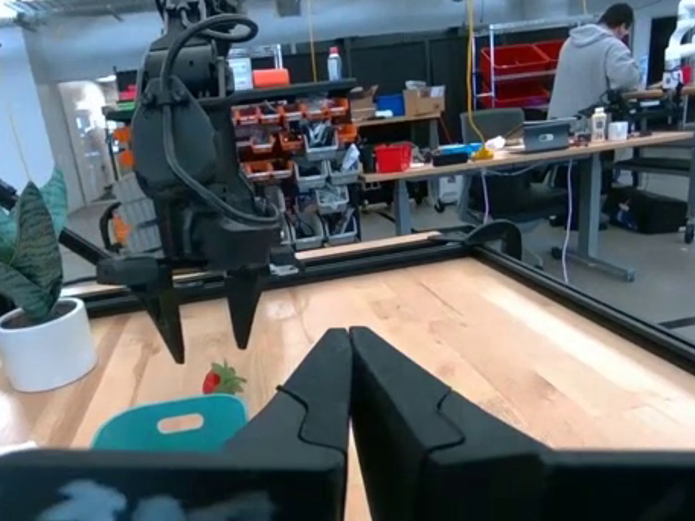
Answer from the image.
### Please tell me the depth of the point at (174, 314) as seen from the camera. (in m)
About 0.412 metres from the camera.

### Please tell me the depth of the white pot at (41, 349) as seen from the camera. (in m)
About 0.505 metres from the camera.

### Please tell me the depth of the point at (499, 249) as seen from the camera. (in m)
About 0.855 metres from the camera.

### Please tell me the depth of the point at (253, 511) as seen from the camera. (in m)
About 0.036 metres from the camera.

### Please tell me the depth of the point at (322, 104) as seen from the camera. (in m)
About 2.417 metres from the camera.

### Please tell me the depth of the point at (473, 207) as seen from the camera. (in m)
About 3.280 metres from the camera.

